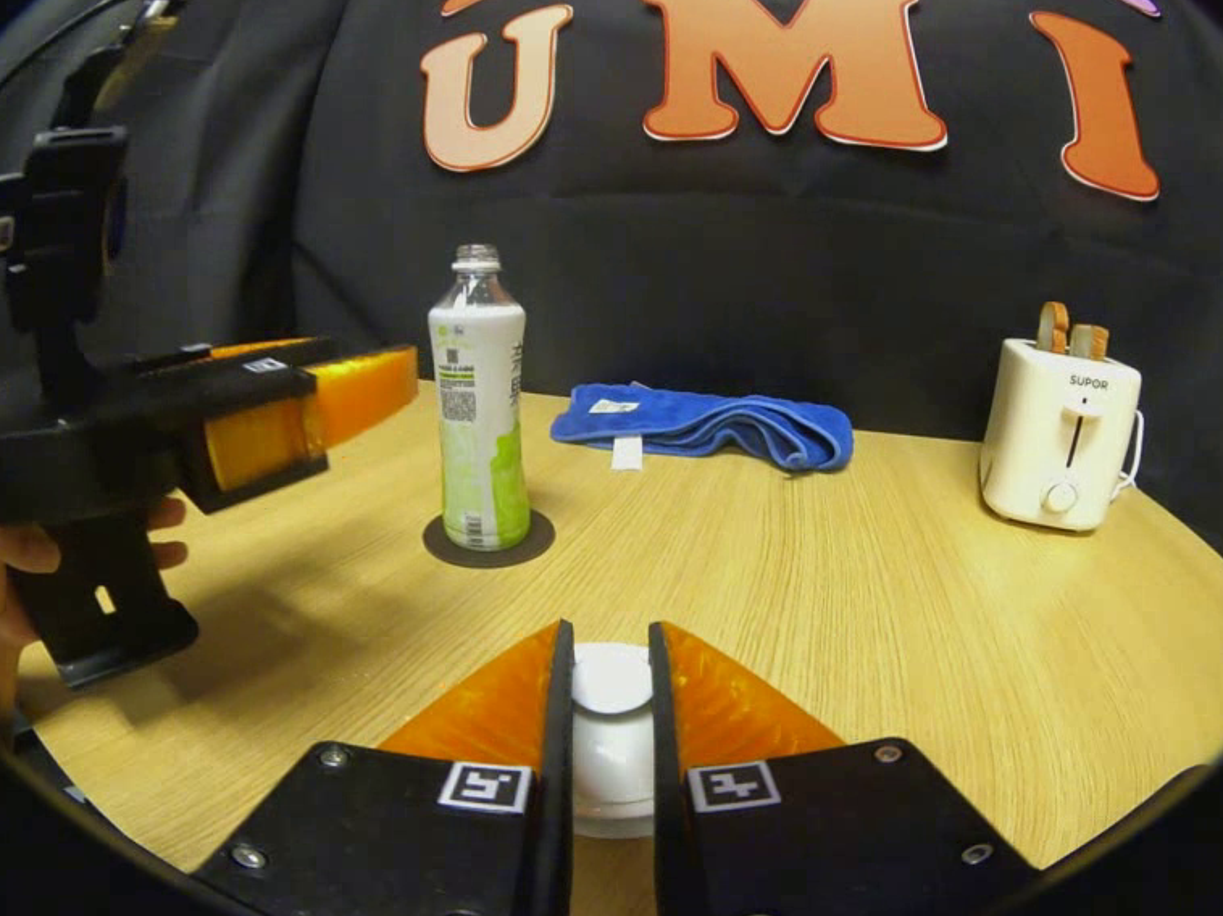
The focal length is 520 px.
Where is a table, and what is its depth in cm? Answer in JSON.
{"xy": [939, 618], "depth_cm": 23.0}
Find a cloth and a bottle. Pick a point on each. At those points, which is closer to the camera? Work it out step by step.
Cloth: at (705, 424), depth ≈ 53.1 cm
Bottle: at (481, 400), depth ≈ 30.9 cm
Comparison: 30.9 < 53.1
Closer: bottle
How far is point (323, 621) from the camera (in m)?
0.244
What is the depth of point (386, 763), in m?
0.066
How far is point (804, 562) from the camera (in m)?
0.314
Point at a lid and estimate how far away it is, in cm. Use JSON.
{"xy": [613, 691], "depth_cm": 11.1}
